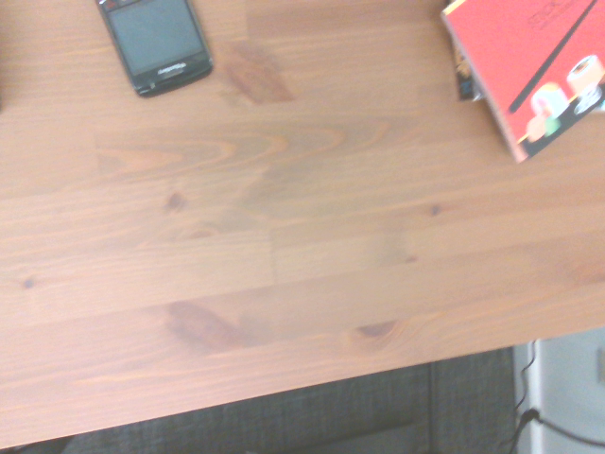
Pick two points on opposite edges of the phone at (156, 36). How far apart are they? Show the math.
Actual span ≈ 5.9 cm
Opposite edges: (118, 52), (195, 21)
Span in the image = √((195 − 118)² + (52 − 21)²) = 83 px
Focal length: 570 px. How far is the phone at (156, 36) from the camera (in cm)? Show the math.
Depth = focal length × actual span ÷ span in the image = 570 × 5.9 ÷ 83 = 40.5 cm
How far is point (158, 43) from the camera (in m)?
0.410
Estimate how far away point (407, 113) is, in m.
0.463
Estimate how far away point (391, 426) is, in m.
1.344
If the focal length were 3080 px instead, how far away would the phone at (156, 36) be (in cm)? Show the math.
Depth = focal length × actual span ÷ span in the image = 3080 × 5.9 ÷ 83 = 218.9 cm
